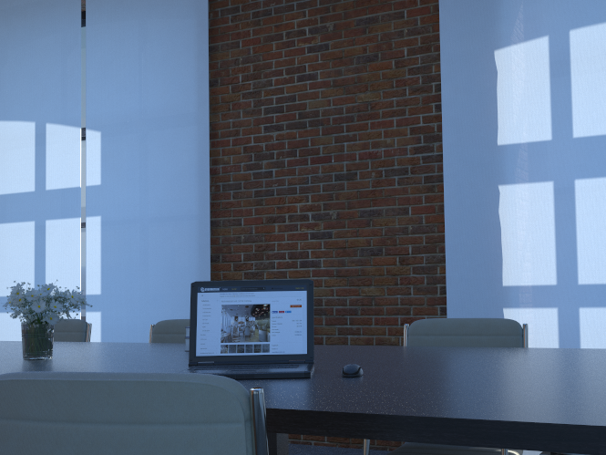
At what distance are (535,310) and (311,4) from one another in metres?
2.67

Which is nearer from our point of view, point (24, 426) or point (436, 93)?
point (24, 426)

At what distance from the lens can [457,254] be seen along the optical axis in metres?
5.03

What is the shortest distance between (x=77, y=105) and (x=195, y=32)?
4.10 feet

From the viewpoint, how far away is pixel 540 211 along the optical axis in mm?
4782

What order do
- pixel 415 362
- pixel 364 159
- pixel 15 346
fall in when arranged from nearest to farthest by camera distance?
1. pixel 415 362
2. pixel 15 346
3. pixel 364 159

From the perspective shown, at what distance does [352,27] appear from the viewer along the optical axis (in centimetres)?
559

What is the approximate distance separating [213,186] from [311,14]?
144cm

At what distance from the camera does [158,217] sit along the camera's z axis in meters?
6.24

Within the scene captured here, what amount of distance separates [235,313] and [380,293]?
2.89 m

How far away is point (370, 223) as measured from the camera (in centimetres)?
543

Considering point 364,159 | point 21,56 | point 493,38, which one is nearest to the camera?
point 493,38

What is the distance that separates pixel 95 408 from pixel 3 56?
21.4 feet

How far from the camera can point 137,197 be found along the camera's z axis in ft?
20.8

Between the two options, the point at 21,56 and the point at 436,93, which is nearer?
the point at 436,93

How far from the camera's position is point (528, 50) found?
489 centimetres

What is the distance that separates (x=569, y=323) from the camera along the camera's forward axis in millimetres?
4656

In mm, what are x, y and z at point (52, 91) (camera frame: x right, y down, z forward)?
(-2069, -1123, 6870)

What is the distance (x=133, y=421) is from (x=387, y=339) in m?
4.11

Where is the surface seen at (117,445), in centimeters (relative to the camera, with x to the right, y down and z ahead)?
(-30, 35, 132)

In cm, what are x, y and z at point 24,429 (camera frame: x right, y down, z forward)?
(-47, 34, 138)

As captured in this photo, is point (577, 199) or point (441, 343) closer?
point (441, 343)

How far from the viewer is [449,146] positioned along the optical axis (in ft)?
16.7
